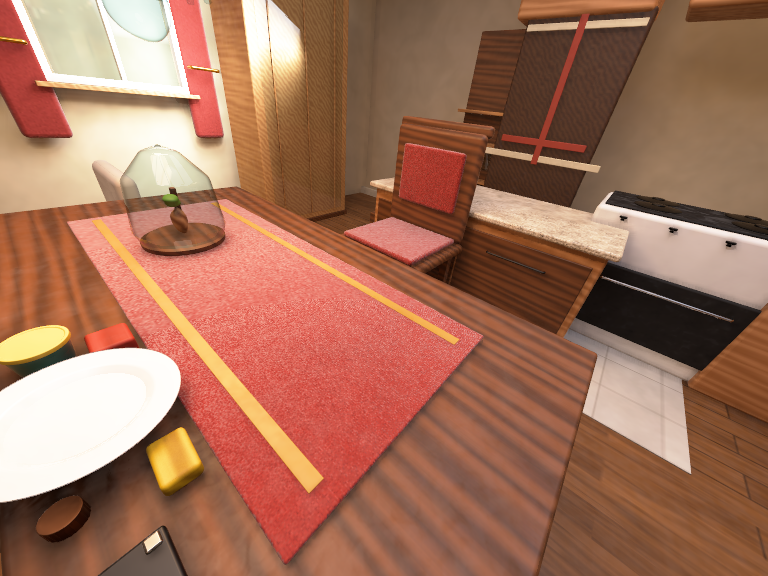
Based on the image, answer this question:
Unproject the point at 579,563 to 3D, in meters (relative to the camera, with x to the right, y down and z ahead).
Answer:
(0.683, 0.962, 0.991)

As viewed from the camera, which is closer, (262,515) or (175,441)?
(262,515)

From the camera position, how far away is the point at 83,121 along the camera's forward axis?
2.226 meters

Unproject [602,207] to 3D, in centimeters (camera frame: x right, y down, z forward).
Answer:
(133.5, -49.2, 173.4)

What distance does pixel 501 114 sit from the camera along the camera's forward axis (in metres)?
2.452

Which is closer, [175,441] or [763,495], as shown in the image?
[175,441]

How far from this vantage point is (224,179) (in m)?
3.164

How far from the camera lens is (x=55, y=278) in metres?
0.800

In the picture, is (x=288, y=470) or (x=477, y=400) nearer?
(x=288, y=470)

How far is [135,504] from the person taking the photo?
1.287 ft

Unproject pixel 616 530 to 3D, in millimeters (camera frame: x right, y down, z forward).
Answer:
(888, 926, 1083)

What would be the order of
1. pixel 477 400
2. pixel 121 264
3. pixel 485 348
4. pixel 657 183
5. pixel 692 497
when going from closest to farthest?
pixel 477 400
pixel 485 348
pixel 121 264
pixel 692 497
pixel 657 183

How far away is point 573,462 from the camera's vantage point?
128.8cm

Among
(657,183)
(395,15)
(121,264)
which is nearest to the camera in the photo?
(121,264)

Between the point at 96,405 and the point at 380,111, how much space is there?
15.342 ft

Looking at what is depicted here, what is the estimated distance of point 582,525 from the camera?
1086 mm

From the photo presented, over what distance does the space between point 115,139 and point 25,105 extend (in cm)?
50.4

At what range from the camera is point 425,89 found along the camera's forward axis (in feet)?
11.969

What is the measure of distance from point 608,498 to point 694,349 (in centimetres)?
114.1

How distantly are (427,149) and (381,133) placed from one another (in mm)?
3069

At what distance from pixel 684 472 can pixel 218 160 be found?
4227 mm

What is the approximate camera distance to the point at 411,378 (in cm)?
61.0

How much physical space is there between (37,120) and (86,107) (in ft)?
1.128
